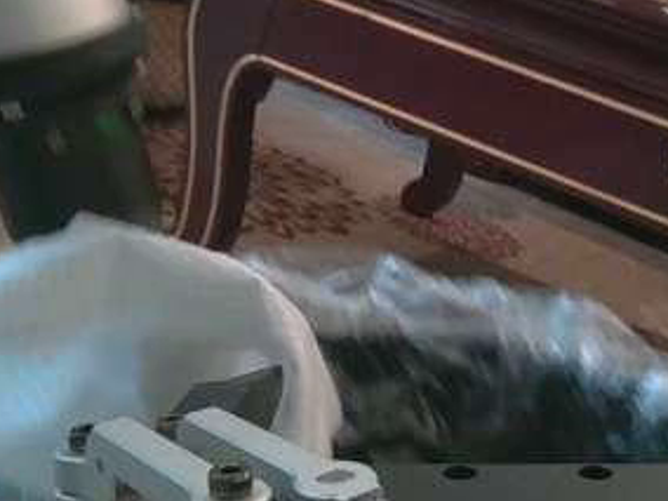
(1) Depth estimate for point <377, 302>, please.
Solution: Point <377, 302> sits 14.8 inches from the camera.
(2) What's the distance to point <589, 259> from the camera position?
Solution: The estimated depth of point <589, 259> from the camera is 72.3 inches.
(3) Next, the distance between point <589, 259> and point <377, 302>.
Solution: From point <589, 259> to point <377, 302> it is 60.8 inches.
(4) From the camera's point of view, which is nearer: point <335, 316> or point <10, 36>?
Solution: Between point <10, 36> and point <335, 316>, the nearer to the camera turns out to be point <10, 36>.
